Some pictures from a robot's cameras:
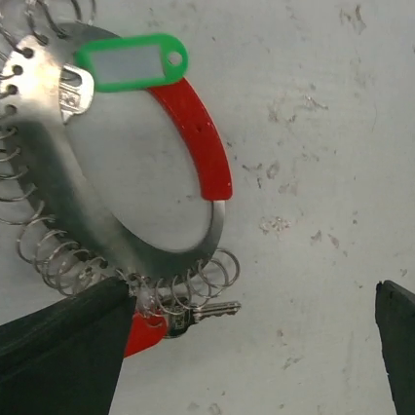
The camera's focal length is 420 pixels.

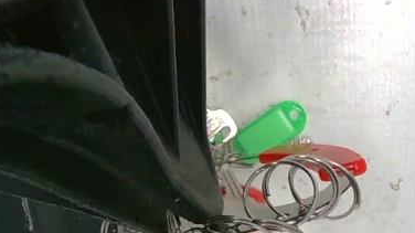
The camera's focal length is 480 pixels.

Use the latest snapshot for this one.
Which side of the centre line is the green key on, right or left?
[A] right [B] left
A
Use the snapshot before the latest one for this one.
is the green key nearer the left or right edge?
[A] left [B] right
A
